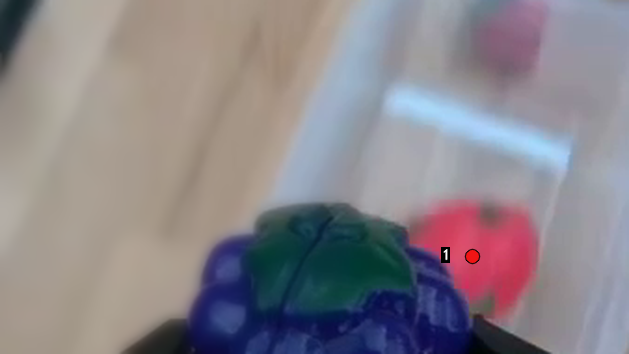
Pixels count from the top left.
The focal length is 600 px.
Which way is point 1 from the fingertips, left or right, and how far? The arm's lateral step to align the jaws with point 1 is 6.0 cm to the right.
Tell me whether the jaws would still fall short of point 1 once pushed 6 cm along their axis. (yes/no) Yes
